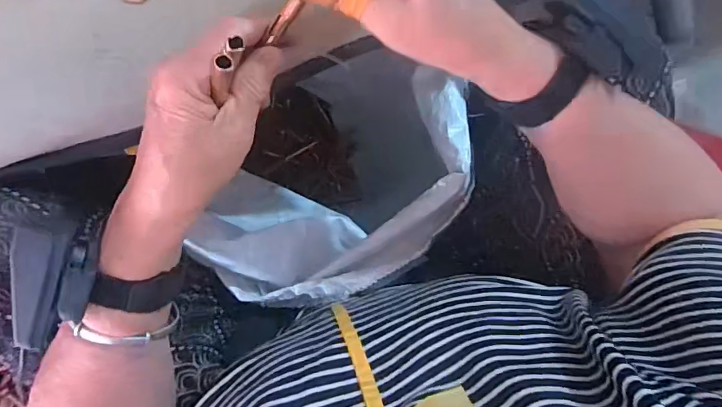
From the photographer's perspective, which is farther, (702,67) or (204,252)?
(702,67)

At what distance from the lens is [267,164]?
74.4 cm

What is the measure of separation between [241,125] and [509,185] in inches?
9.51

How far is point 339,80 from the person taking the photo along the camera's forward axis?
0.74 m

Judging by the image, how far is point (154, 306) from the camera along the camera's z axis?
0.950ft

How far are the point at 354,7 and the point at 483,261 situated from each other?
26.5 centimetres

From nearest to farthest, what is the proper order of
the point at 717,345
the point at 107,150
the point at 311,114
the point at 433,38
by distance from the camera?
the point at 433,38 → the point at 717,345 → the point at 107,150 → the point at 311,114

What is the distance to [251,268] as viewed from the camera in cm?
39.3

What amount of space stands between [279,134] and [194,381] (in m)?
0.44

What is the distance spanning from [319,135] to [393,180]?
0.14 meters

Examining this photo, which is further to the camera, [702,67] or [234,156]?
[702,67]

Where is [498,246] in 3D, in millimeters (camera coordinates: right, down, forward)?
(119, 36, 417)

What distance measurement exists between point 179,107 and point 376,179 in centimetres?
55.1

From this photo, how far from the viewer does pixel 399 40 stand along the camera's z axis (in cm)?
24.3

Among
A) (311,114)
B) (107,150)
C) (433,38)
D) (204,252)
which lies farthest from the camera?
(311,114)

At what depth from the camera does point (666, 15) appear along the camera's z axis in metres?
0.36

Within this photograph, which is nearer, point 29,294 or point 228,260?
point 29,294

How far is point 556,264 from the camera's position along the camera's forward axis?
397mm

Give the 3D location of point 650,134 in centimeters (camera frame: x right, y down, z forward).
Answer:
(18.6, -4.5, 30.8)

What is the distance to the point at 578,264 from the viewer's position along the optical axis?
0.39 meters

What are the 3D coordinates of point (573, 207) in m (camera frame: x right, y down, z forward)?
(0.155, 0.002, 0.351)

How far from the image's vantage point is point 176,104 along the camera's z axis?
24.4 cm
